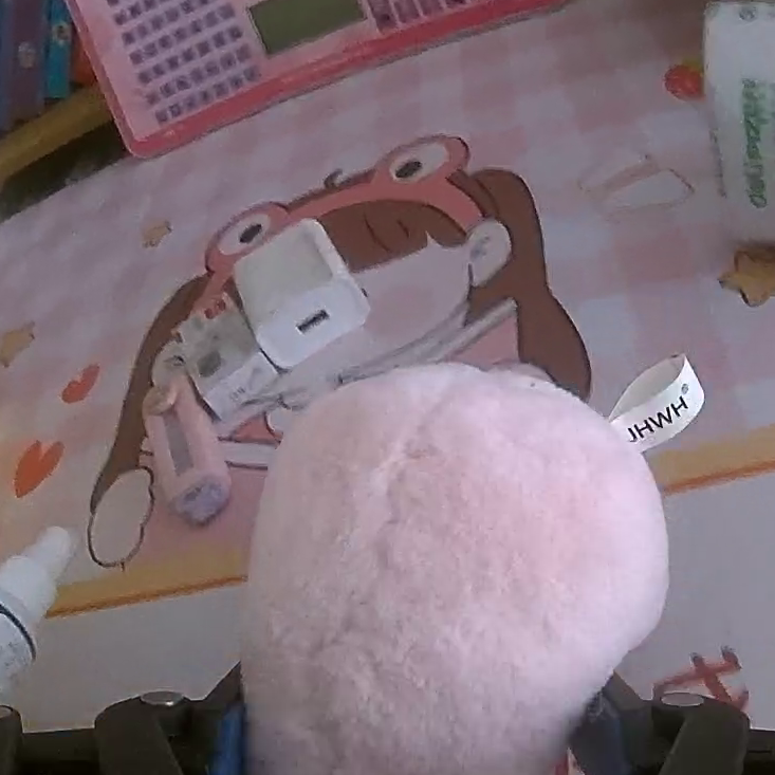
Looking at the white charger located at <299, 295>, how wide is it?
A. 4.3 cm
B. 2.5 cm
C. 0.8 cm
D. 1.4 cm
A. 4.3 cm
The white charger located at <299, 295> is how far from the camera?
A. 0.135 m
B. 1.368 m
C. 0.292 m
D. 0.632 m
C. 0.292 m
